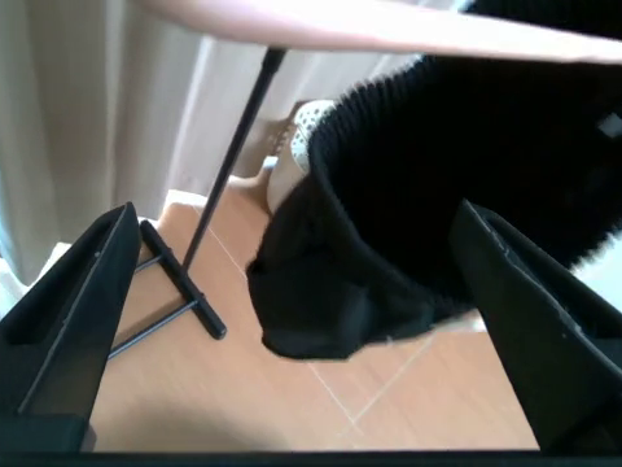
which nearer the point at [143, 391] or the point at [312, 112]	point at [143, 391]
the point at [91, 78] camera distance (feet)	2.1
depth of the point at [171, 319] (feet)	3.5
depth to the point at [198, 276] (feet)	4.0
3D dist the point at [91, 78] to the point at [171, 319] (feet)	2.1
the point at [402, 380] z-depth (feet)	4.5
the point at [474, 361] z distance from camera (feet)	5.0
